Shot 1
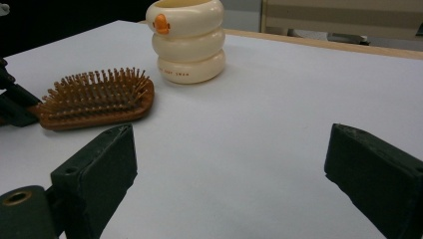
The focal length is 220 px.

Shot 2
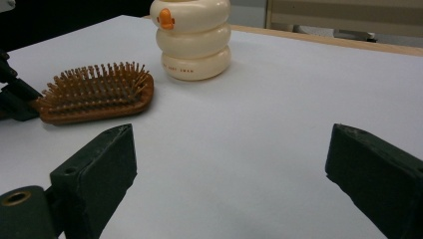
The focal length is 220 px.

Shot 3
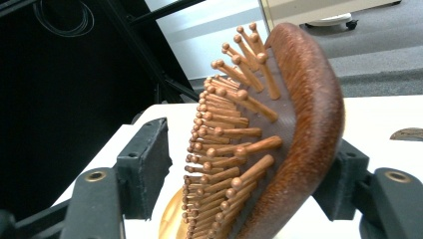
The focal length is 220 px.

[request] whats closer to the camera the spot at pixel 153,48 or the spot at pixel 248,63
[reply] The closer one is the spot at pixel 248,63.
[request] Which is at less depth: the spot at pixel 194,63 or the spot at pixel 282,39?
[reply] The nearer one is the spot at pixel 282,39.
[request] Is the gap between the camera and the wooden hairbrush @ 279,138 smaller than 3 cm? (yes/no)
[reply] No
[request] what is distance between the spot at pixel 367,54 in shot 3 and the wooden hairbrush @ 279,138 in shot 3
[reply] approx 155.7 cm
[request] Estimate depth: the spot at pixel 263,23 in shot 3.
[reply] Around 124.2 cm.
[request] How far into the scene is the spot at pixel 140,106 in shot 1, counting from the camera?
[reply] It's roughly 24.9 cm from the lens.
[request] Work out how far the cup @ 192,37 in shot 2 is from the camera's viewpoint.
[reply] Approximately 26.2 cm.
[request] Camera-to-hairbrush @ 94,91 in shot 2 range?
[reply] About 24.9 cm from the camera.
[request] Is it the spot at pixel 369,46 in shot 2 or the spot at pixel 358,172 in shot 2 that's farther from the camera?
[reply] The spot at pixel 369,46 in shot 2 is farther.
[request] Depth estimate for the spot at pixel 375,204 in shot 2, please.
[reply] Depth: 7.3 cm.
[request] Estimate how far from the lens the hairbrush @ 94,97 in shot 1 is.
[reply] About 24.8 cm.
